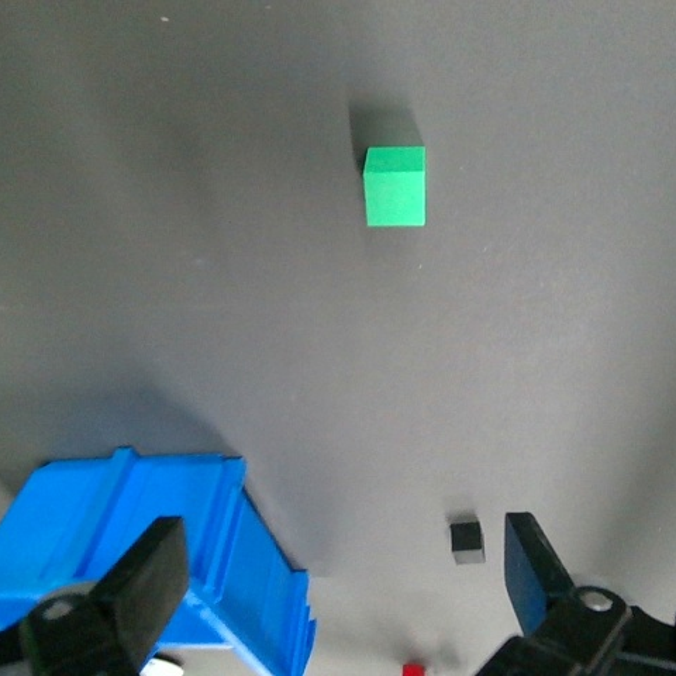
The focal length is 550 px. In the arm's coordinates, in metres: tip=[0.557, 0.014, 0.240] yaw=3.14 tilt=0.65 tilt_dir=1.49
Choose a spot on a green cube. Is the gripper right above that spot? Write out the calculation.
Green cube: at (395, 169)
Where the gripper would land: (382, 204)
Gap right in the image ~ 0.007 m
Gap up in the image ~ 0.021 m
Image right, in the arm's axes = (cos(yaw), sin(yaw)) = (cos(3.14), sin(3.14)) = (-1.000, 0.002)
Image up, in the arm's axes = (-sin(yaw), cos(yaw)) = (-0.002, -1.000)
Move = gap right * image right + gap up * image up = 0.007 * (-1.000, 0.002) + 0.021 * (-0.002, -1.000) = (-0.007, -0.021) m
Goal = tip + move = (0.557, 0.014) + (-0.007, -0.021) = (0.550, -0.007) m
Length of the move = sqrt((-0.007)**2 + (-0.021)**2) = 0.022 m
Lined up (within 0.02 m)? 0.022 >= 0.02, so no
